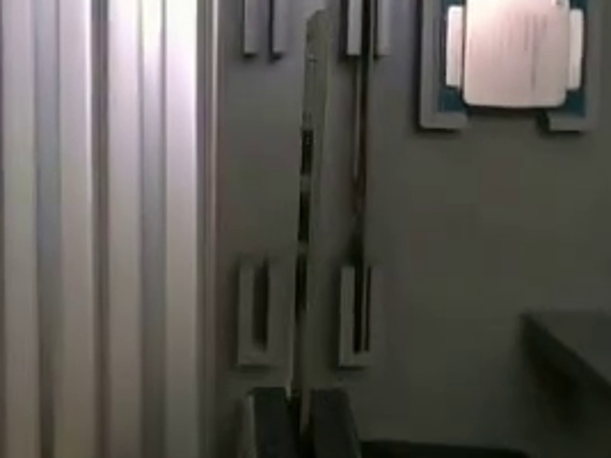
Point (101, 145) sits 340 mm from the camera.
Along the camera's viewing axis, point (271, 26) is 321 mm out.
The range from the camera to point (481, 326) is 353 mm.
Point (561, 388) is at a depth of 360 mm.
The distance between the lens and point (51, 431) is 355 mm.
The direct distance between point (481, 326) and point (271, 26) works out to 138 mm.
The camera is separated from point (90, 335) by 349 mm.
